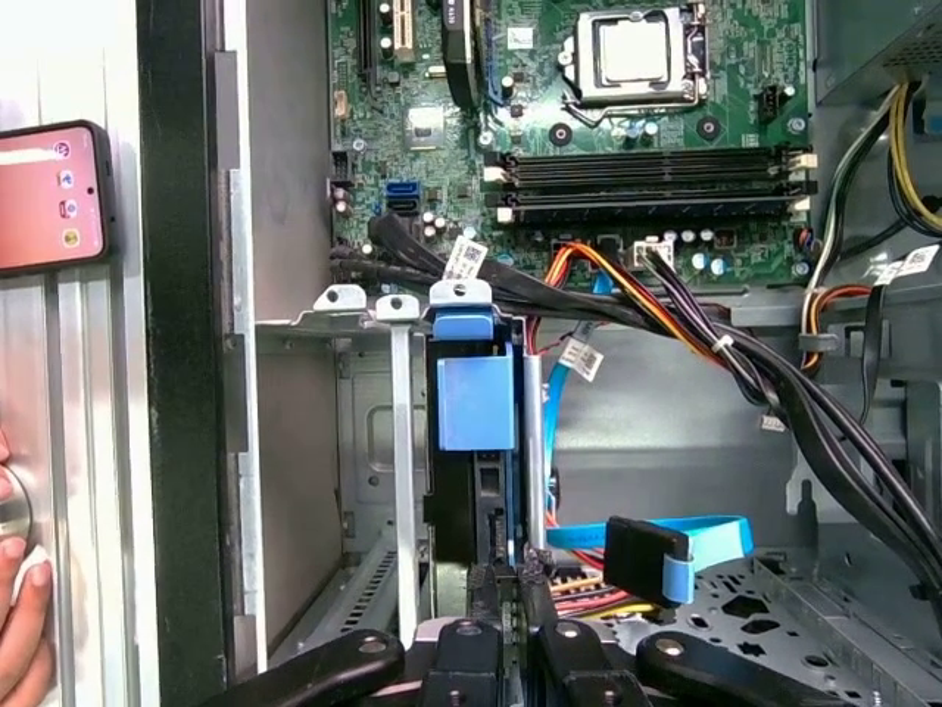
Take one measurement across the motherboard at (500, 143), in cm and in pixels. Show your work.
Actual size ≈ 24.2 cm
Opposite edges: (333, 143), (808, 143)
Size in the image = 808 − 333 = 475 px
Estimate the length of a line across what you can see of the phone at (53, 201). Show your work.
Actual size ≈ 7.7 cm
Opposite edges: (49, 126), (58, 265)
Size in the image = √((58 − 49)² + (265 − 126)²) = 139 px
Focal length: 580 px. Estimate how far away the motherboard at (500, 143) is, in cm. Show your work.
Distance from the camera = focal length × actual size / size in the image = 580 × 24.2 / 475 = 29.5 cm
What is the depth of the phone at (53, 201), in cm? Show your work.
Distance from the camera = focal length × actual size / size in the image = 580 × 7.7 / 139 = 32.1 cm
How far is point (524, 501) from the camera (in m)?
0.17
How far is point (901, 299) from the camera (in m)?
0.22
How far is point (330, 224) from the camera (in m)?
0.30
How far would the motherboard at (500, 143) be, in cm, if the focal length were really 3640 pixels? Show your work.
Distance from the camera = focal length × actual size / size in the image = 3640 × 24.2 / 475 = 185.4 cm
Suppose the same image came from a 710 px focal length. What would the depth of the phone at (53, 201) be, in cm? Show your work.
Distance from the camera = focal length × actual size / size in the image = 710 × 7.7 / 139 = 39.3 cm
